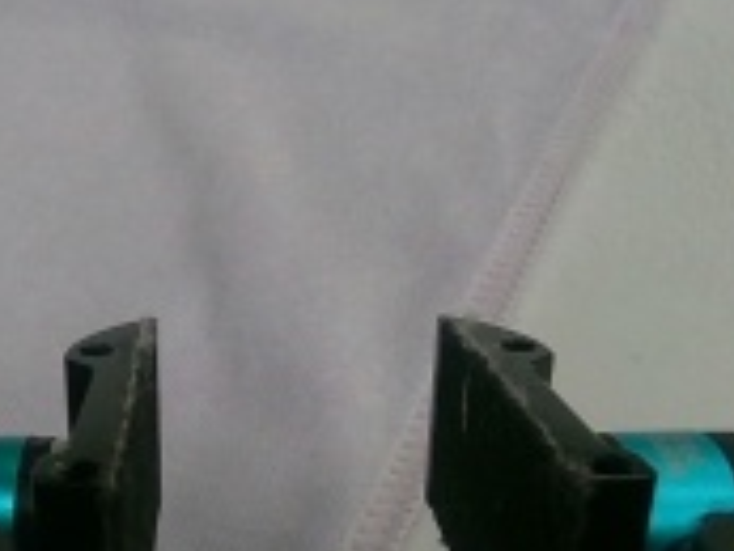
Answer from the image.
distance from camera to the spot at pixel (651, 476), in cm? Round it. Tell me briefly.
7 cm from the camera.
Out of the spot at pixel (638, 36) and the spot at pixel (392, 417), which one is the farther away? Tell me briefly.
The more distant is the spot at pixel (638, 36).
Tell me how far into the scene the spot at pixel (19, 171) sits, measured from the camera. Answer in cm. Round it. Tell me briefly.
It's about 19 cm away.
